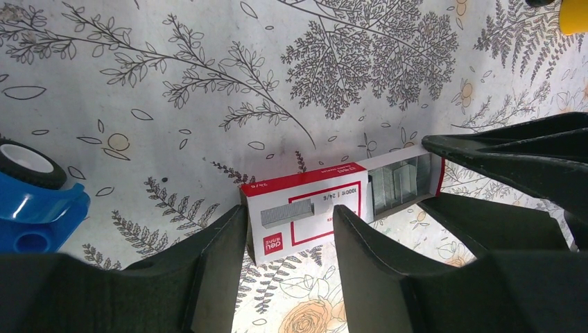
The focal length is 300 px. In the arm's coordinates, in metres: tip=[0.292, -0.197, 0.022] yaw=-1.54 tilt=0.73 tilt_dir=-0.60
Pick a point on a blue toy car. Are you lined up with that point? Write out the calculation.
Blue toy car: pixel (44, 211)
Going straight down, the gripper lands at: (291, 207)
Error right in the image: about -0.092 m
Error up in the image: about 0.024 m
Image right, in the arm's axes = (cos(yaw), sin(yaw)) = (cos(-1.54), sin(-1.54)) = (0.031, -1.000)
Image up, in the arm's axes = (-sin(yaw), cos(yaw)) = (1.000, 0.031)
Move = error right * image right + error up * image up = -0.092 * (0.031, -1.000) + 0.024 * (1.000, 0.031) = (0.021, 0.093) m
New position = tip + move = (0.292, -0.197) + (0.021, 0.093) = (0.313, -0.104) m
Length of the move = sqrt(0.021^2 + 0.093^2) = 0.095 m
Lined up (within 0.02 m)? 0.095 >= 0.02, so no
